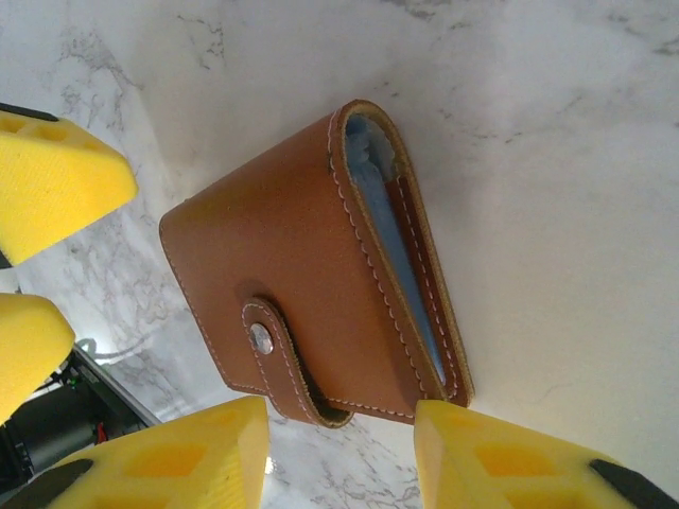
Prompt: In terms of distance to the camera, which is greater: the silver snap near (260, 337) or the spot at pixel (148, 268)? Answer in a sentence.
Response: It would be the spot at pixel (148, 268).

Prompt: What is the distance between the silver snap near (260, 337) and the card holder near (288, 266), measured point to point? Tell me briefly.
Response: About 2.9 cm.

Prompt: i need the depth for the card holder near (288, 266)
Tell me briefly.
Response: Around 10.4 cm.

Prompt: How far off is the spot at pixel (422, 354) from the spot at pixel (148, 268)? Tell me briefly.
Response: Close to 18.2 cm.

